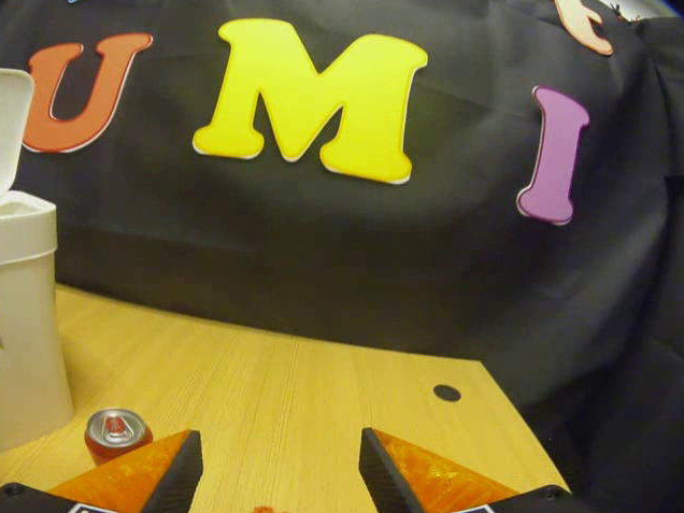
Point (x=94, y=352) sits 42 cm from the camera.
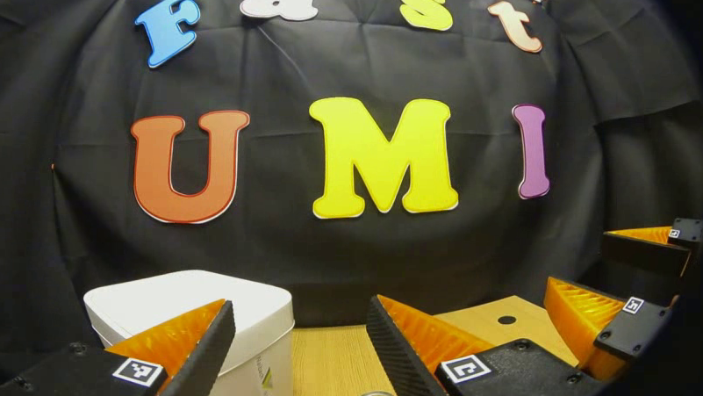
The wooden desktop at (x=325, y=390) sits 41 cm from the camera.
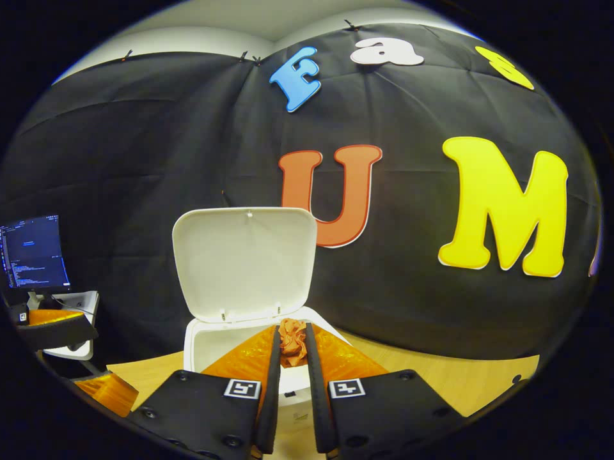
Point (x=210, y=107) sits 67 cm from the camera.
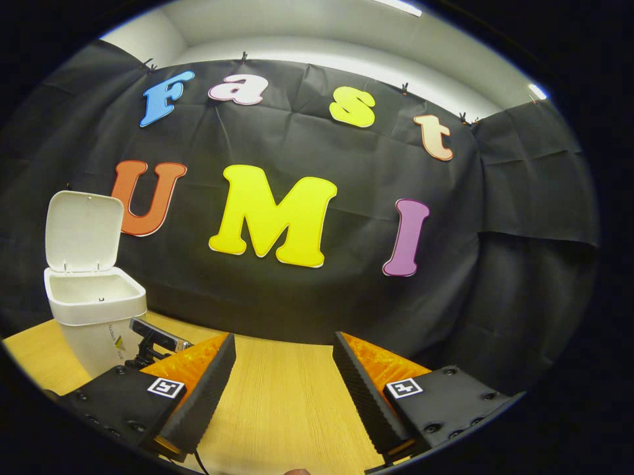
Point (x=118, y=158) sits 51 cm from the camera.
